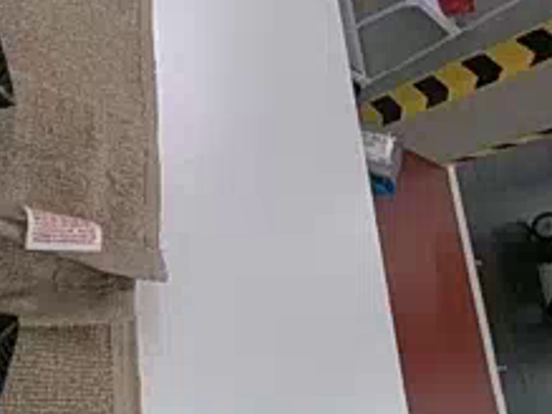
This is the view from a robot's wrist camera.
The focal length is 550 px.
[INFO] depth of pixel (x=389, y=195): 86.5 in
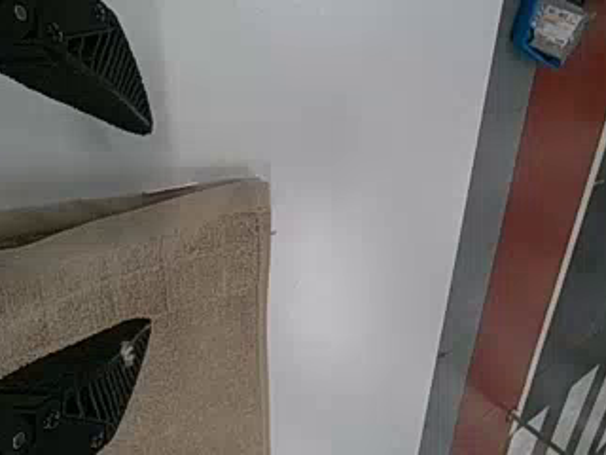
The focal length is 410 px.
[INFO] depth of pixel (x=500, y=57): 62.2 in
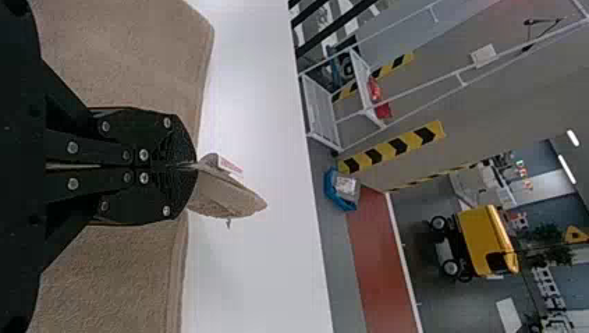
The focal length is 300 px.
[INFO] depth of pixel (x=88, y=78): 10.1 in
